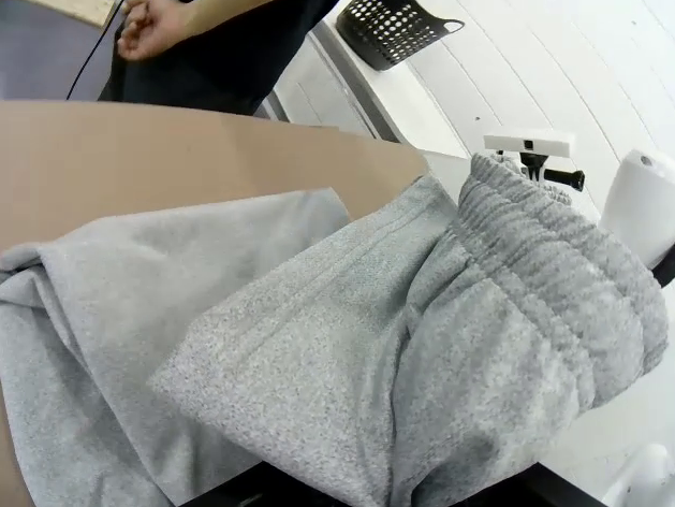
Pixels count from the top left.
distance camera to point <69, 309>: 166 millimeters
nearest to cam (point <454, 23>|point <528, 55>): Point <454, 23>
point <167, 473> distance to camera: 165 millimeters
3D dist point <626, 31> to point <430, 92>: 967 millimeters
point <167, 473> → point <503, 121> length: 1677 millimeters
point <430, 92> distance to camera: 1592 millimeters
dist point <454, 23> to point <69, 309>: 935 millimeters
